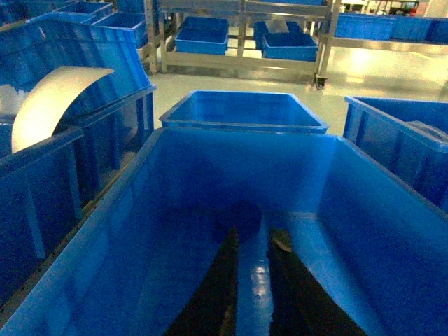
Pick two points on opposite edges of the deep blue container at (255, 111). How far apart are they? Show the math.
Real span ~ 31.6 cm
Opposite edges: (171, 108), (315, 114)
Span in pixels = sqrt((315 - 171)**2 + (114 - 108)**2) = 144 px
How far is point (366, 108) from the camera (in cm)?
72.5
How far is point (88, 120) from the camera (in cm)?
49.1
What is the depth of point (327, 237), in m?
0.473
